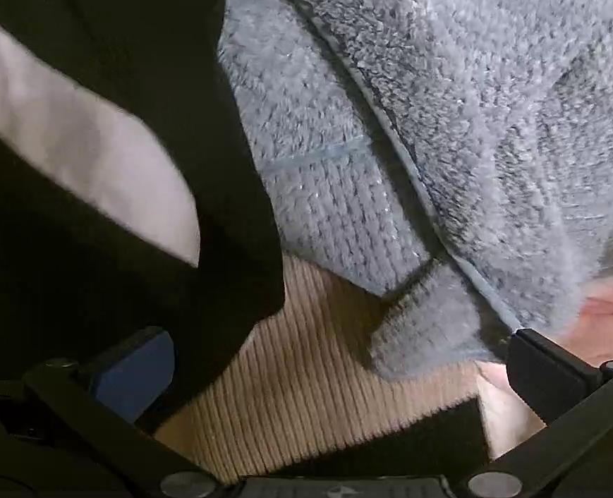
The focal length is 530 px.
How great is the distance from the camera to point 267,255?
23.6 centimetres

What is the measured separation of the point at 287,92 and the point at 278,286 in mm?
92

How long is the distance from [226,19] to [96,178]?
0.082 meters

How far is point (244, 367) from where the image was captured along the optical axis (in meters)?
0.259

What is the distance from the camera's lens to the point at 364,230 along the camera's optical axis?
0.230 m

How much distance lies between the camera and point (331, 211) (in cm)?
23.0

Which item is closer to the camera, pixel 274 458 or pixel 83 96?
pixel 83 96

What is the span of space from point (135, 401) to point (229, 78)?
0.135m

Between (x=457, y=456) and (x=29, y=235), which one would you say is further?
(x=457, y=456)

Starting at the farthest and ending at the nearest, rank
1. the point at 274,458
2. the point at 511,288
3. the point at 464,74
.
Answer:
the point at 274,458 > the point at 511,288 > the point at 464,74

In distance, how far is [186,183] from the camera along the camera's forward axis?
210 mm

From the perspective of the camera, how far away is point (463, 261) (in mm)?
213

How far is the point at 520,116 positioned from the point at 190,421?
0.705 ft

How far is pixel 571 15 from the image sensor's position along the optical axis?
8.02 inches

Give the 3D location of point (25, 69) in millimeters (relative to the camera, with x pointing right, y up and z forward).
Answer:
(-125, 76, 197)

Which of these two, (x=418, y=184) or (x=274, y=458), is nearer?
(x=418, y=184)

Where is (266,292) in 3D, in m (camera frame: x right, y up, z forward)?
(-0.019, -0.021, 0.247)

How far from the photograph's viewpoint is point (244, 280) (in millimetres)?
240

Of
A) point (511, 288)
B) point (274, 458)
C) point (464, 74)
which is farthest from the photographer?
point (274, 458)

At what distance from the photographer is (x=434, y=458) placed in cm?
25.0

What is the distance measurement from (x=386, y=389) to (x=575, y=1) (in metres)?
0.209

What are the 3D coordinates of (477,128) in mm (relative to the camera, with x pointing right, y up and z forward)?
(64, 45, 186)

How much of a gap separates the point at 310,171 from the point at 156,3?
3.75 inches
